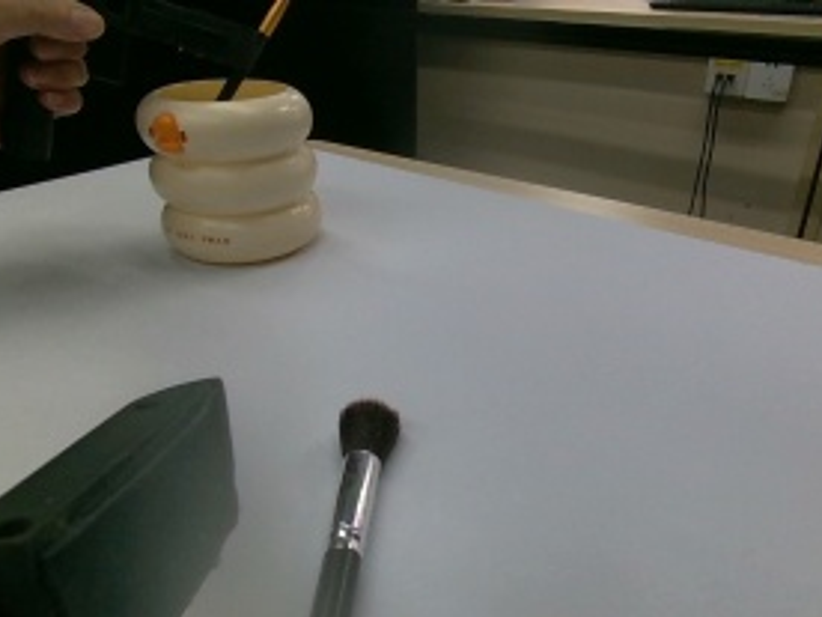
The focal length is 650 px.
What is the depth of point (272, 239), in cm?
40.6
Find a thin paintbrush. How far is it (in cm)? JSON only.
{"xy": [230, 87], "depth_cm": 38.8}
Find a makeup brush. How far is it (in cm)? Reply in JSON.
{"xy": [367, 418], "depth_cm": 25.3}
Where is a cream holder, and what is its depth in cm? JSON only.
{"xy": [230, 162], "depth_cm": 37.5}
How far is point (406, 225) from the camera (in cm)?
47.9
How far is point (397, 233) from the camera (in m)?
0.463
